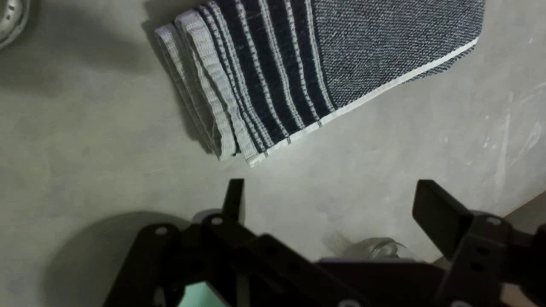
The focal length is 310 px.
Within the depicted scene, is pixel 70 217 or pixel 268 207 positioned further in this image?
pixel 268 207

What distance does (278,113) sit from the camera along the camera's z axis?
11.73 inches

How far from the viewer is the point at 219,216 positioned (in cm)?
11.8

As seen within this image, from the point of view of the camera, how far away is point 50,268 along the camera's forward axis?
29.2 cm

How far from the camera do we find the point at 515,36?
1.529ft

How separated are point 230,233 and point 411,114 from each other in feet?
1.267

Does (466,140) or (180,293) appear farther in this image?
(466,140)

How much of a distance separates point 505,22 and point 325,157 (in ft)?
1.088

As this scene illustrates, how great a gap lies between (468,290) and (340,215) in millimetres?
369

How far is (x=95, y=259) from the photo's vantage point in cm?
30.6

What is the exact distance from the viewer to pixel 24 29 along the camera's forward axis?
22.2 centimetres

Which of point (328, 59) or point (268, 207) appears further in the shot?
point (268, 207)

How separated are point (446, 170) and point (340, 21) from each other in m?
0.348

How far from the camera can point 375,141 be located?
415 millimetres

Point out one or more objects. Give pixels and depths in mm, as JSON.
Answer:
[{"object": "towel", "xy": [362, 47], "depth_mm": 310}]

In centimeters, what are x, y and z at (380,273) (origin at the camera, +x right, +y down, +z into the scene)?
(3.1, 3.5, 9.1)

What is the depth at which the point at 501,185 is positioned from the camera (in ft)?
1.997

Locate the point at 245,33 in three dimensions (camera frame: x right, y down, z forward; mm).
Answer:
(-22, -100, 256)
